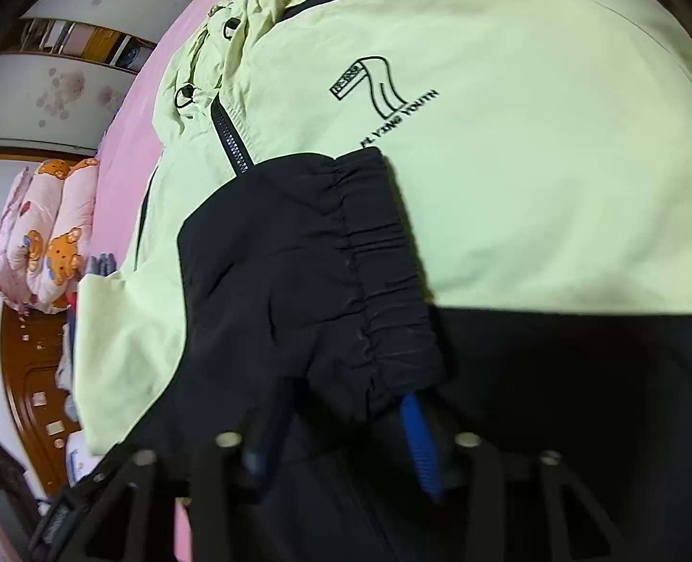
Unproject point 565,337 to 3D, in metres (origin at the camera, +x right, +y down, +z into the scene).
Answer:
(0.074, 0.017, 0.077)

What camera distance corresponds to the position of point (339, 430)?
10.8cm

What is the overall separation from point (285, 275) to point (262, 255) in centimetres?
2.0

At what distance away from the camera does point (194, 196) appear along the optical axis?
207 millimetres

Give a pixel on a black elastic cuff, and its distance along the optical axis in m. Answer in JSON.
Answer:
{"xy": [379, 290], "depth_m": 0.106}

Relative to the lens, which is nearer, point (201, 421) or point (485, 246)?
point (485, 246)

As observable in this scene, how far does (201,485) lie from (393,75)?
0.576ft

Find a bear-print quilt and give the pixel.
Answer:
[55,237]

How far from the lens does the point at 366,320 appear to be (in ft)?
0.35

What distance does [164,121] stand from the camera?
0.25 m

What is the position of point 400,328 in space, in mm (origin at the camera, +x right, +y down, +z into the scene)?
(19, 17, 101)

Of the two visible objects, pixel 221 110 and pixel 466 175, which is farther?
pixel 221 110

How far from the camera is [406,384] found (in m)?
0.10

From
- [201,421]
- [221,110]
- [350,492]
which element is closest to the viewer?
[350,492]

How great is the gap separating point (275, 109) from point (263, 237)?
94 millimetres

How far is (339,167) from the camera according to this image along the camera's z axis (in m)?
0.12

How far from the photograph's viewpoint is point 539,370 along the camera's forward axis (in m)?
0.08

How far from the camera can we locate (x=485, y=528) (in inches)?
1.46

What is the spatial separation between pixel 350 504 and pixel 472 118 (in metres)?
0.17
